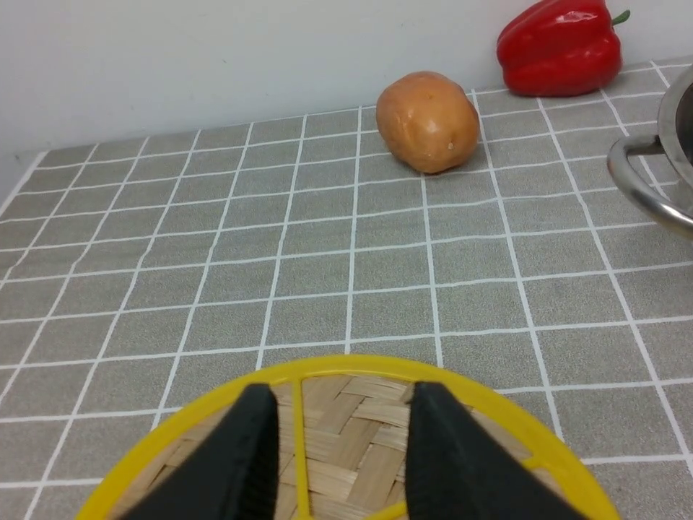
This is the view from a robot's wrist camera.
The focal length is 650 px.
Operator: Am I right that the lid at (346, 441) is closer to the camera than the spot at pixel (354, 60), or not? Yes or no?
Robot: yes
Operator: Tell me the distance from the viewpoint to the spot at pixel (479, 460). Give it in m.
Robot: 0.088m
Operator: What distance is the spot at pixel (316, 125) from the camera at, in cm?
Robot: 55.5cm
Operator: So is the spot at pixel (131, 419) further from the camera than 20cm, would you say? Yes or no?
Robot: yes
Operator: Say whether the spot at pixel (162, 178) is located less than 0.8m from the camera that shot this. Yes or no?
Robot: yes
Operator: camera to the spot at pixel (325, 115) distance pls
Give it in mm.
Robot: 567mm
